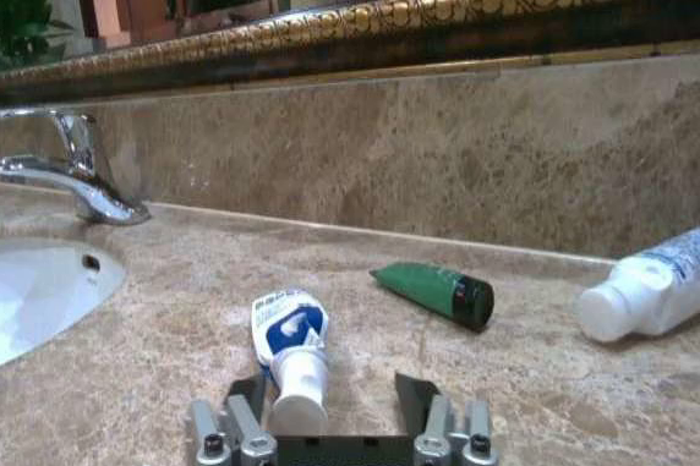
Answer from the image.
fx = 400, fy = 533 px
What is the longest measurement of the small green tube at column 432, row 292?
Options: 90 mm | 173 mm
90 mm
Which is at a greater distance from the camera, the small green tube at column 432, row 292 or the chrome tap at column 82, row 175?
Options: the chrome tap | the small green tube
the chrome tap
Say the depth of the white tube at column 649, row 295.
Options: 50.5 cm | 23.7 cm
23.7 cm
